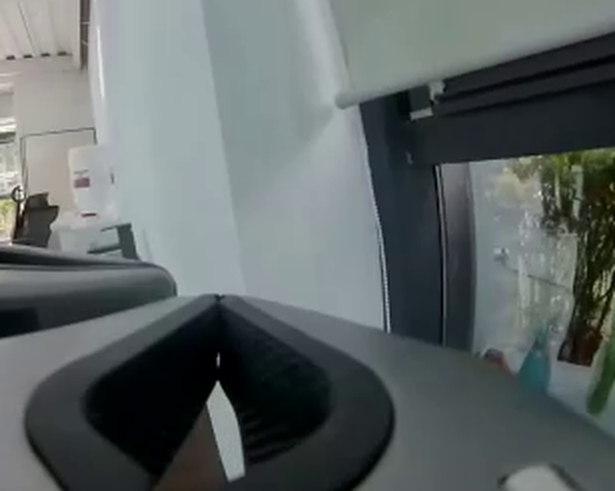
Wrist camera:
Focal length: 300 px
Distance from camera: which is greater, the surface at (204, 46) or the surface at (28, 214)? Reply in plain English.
It would be the surface at (28, 214).

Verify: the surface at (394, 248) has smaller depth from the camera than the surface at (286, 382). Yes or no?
No

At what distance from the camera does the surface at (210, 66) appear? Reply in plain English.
I'd estimate 25.8 cm.

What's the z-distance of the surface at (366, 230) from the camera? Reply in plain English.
Close to 44.0 cm.

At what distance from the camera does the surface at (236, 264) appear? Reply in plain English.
32.8 cm from the camera.

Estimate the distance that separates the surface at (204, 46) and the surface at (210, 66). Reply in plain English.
2.7 cm or so.

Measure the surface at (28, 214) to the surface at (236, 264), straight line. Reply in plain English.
I'd say 300.5 cm.

